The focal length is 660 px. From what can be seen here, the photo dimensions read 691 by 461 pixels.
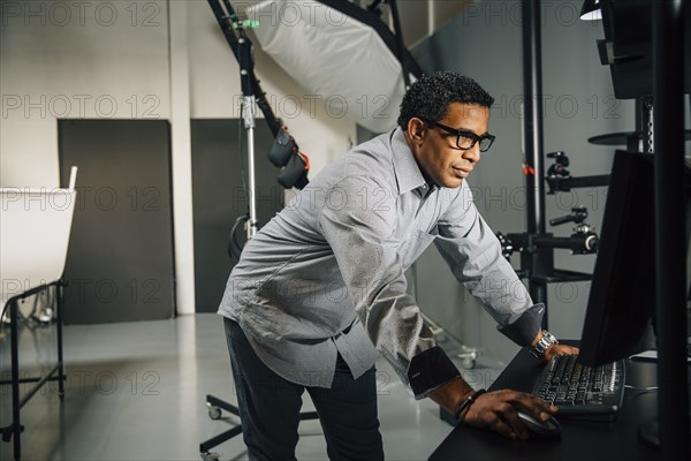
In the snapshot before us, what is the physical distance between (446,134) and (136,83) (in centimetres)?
526

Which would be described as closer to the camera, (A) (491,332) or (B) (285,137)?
(B) (285,137)

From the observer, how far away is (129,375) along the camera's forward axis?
396cm

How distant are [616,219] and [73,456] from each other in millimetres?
2522

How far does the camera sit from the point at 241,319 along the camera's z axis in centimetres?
164

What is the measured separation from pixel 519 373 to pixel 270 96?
5460 millimetres

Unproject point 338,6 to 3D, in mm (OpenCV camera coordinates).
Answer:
(-48, -1440, 4246)

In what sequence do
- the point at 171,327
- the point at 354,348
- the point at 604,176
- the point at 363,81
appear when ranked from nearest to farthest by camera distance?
the point at 354,348
the point at 604,176
the point at 363,81
the point at 171,327

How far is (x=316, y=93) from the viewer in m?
5.16

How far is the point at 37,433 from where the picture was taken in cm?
295

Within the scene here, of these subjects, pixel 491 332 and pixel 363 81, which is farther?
pixel 363 81

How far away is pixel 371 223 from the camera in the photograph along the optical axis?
46.8 inches

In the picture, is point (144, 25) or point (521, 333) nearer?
point (521, 333)

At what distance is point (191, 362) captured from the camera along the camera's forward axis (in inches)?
168

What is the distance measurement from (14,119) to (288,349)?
206 inches

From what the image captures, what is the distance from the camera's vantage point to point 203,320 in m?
5.82

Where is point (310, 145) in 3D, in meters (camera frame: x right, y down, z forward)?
(-0.34, -0.82, 6.42)

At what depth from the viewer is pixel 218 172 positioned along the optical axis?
6.17 m

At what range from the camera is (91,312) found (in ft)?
19.0

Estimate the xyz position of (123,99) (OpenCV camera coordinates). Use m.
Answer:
(-2.02, -1.19, 6.02)

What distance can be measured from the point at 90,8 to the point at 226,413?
4352 millimetres

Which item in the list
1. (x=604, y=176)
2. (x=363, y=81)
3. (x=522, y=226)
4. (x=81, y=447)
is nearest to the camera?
(x=604, y=176)

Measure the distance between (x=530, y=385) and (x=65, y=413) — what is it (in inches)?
109
